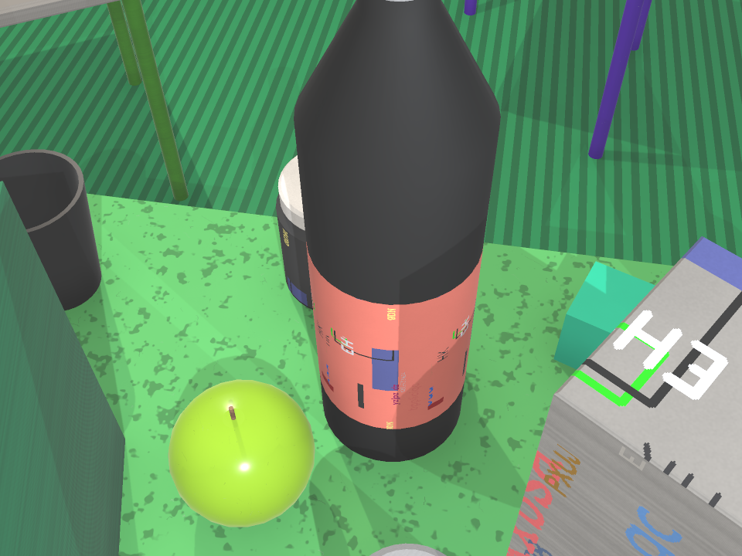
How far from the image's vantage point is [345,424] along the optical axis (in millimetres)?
499

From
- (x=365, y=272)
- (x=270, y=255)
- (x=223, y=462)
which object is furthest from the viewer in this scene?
(x=270, y=255)

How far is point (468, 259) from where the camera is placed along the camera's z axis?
39.2 cm

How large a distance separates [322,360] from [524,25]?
1651 millimetres

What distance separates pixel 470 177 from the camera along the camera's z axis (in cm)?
34.6

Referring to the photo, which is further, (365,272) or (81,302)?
(81,302)

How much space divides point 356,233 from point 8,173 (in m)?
0.31

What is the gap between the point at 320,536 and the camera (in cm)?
48.4

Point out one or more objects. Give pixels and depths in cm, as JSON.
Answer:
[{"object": "cup", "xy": [64, 235], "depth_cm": 53.3}]

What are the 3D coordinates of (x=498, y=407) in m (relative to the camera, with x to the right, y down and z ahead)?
(0.080, 0.082, 0.537)

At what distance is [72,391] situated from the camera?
42.2cm

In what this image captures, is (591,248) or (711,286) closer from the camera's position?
(711,286)

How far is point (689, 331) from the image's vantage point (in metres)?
0.18

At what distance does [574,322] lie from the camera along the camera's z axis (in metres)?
0.52

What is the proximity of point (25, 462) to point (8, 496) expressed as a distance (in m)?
0.02

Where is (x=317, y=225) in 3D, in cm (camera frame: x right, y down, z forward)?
(-2.4, -2.4, 37.8)

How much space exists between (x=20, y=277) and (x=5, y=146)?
148.7 cm

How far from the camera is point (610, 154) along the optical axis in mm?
1671
